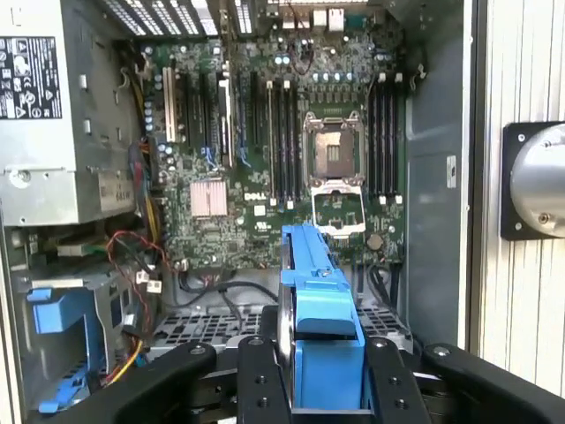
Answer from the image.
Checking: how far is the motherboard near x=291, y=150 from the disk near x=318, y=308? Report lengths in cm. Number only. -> 33.6
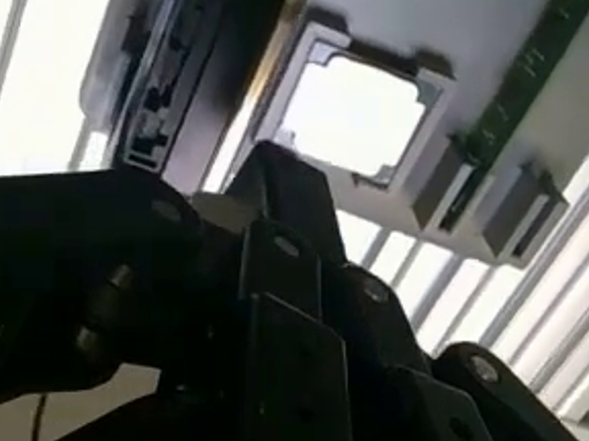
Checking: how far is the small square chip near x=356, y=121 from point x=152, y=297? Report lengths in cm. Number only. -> 21.9
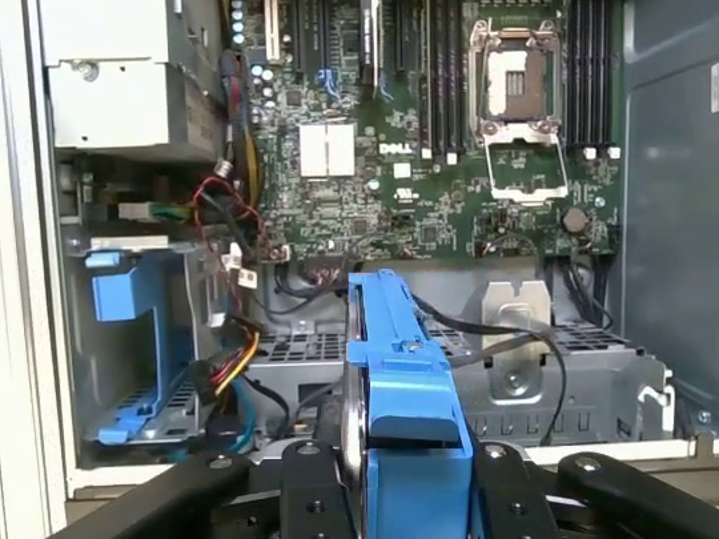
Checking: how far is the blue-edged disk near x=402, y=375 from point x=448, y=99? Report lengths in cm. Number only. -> 34.8
